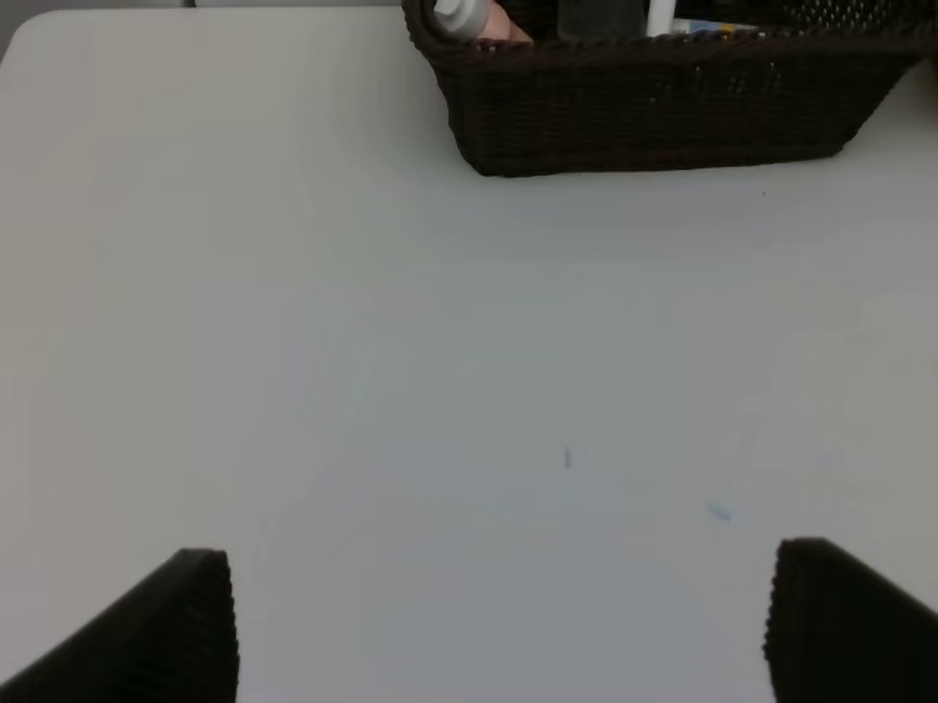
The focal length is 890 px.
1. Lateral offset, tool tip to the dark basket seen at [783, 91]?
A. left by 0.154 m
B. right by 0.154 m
B
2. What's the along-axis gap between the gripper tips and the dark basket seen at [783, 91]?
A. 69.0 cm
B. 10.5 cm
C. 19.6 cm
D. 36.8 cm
D
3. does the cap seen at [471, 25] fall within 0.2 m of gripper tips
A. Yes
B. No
B
